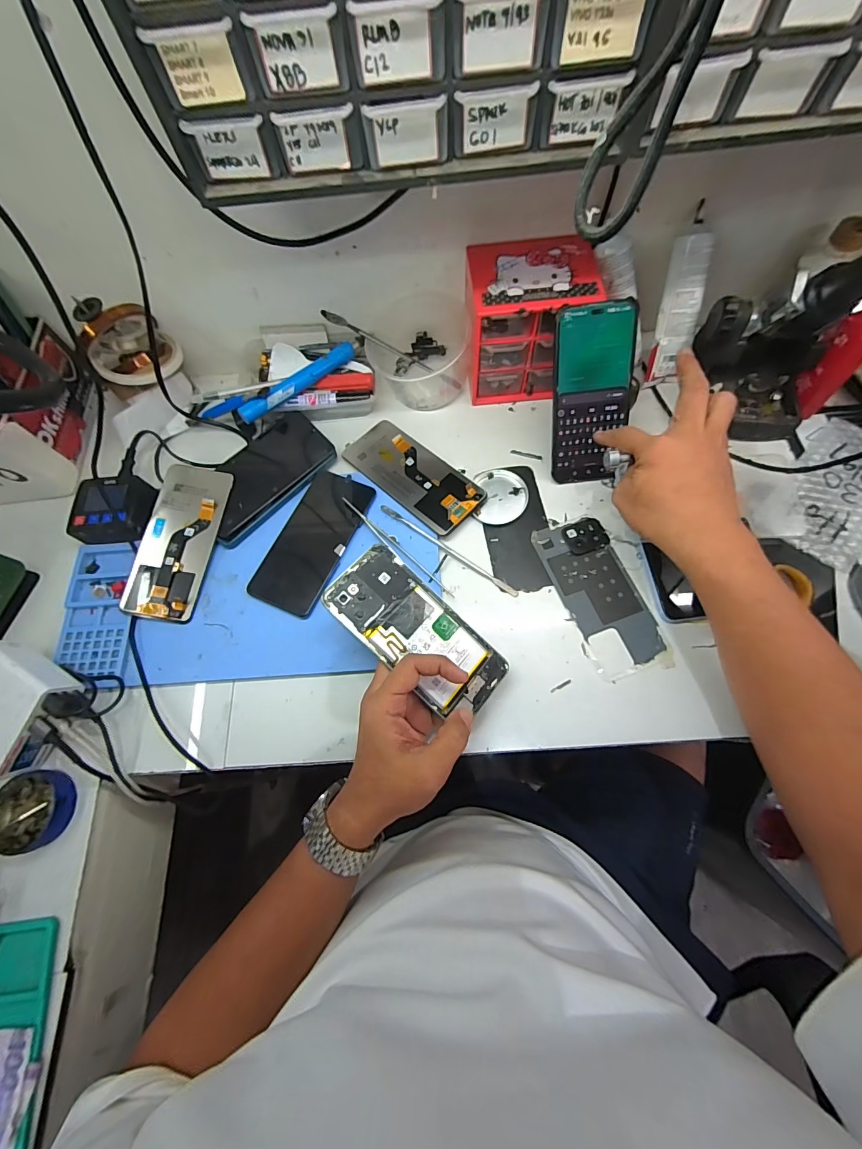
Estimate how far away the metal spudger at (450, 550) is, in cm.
42.7
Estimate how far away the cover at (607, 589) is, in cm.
41.1
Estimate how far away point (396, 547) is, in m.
0.417
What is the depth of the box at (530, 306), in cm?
46.4
